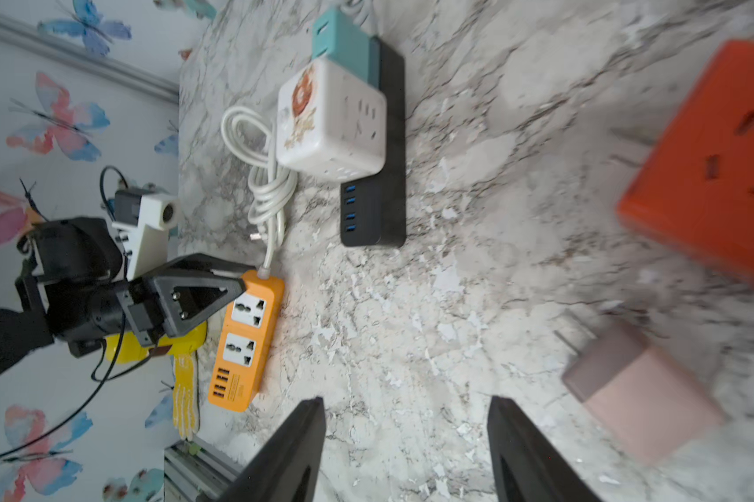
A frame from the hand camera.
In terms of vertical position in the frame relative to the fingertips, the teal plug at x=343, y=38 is further up.
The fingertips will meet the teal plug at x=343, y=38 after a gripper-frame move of 4 centimeters to the left, 12 centimeters up and 18 centimeters forward.
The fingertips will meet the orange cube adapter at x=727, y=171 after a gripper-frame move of 11 centimeters to the right, 7 centimeters up and 3 centimeters forward.
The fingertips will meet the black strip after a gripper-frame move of 2 centimeters to the left, 1 centimeter up and 16 centimeters forward.
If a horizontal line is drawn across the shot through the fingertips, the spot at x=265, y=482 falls below it.
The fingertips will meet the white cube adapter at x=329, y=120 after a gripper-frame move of 4 centimeters to the left, 7 centimeters up and 13 centimeters forward.
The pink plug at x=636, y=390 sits 11 centimeters from the gripper's fingertips.
